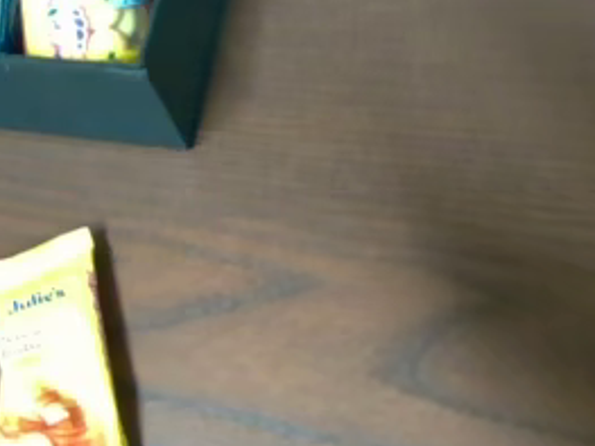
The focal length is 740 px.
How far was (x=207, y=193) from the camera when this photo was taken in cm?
35.2

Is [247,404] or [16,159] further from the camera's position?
[16,159]

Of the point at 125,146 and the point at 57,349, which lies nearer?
the point at 57,349

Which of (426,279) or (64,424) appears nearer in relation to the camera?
(64,424)

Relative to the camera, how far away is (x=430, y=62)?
0.364m

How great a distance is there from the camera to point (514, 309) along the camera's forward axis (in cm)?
32.1

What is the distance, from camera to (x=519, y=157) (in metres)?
0.343

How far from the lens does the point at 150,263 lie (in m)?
0.343

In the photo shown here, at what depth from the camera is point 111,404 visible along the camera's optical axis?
307 millimetres

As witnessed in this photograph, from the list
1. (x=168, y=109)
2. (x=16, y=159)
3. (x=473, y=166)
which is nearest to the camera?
(x=168, y=109)

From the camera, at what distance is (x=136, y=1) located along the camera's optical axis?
1.008ft

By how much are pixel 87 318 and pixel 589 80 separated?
26.0 centimetres

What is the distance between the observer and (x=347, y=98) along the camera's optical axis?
1.188ft

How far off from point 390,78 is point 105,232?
0.157 m

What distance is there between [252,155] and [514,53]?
0.465 feet

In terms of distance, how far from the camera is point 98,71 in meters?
0.289

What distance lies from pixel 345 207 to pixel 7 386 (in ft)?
0.530

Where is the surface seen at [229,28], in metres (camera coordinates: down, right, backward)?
(-0.103, -0.036, -0.382)

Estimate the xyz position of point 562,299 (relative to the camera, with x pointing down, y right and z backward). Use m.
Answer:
(0.033, 0.116, -0.320)

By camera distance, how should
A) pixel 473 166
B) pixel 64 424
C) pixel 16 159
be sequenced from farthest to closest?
pixel 16 159, pixel 473 166, pixel 64 424

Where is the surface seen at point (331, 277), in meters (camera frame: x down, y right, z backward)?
(0.024, 0.015, -0.333)

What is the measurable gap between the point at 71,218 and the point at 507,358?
210 mm

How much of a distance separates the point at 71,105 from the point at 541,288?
223mm
